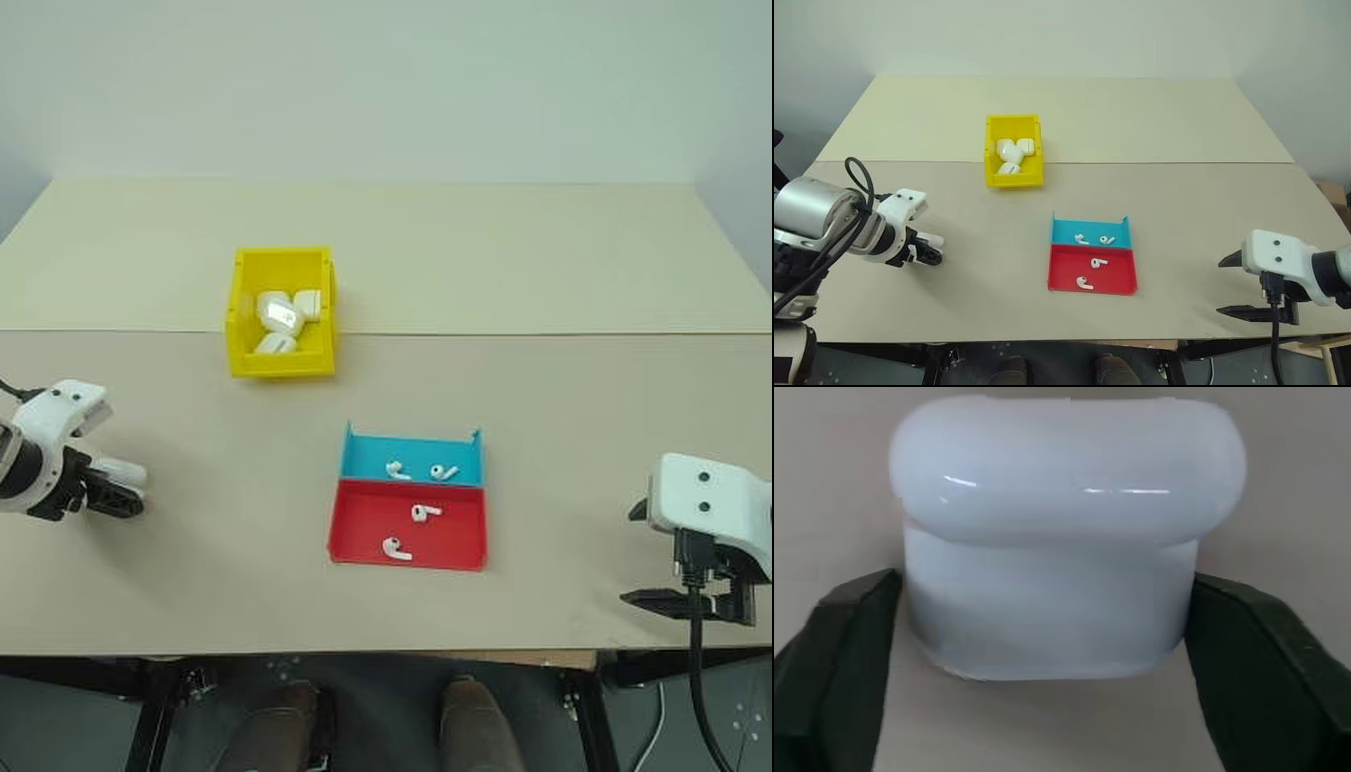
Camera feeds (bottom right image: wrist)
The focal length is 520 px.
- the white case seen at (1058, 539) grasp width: 4.7 cm
